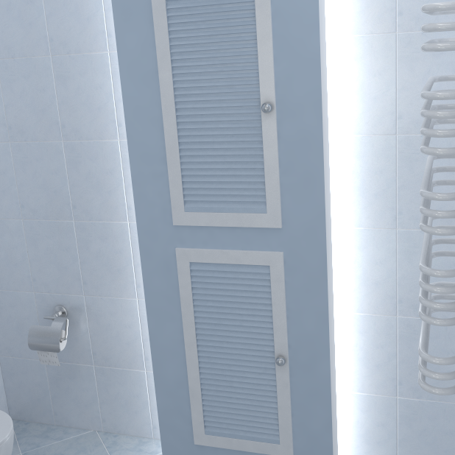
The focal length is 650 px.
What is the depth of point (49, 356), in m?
2.75
